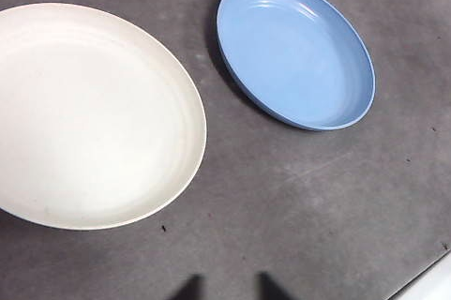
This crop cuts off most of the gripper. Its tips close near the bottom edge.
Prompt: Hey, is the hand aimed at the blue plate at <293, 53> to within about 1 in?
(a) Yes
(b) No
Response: (b) No

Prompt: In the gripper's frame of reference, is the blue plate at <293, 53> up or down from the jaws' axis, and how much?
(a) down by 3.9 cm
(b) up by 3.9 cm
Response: (b) up by 3.9 cm

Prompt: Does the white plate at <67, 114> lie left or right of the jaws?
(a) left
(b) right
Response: (a) left

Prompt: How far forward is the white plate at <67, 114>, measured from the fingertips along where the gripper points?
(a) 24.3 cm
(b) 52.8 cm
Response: (a) 24.3 cm

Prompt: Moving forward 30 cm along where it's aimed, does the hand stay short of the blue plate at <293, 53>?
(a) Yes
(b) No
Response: (a) Yes

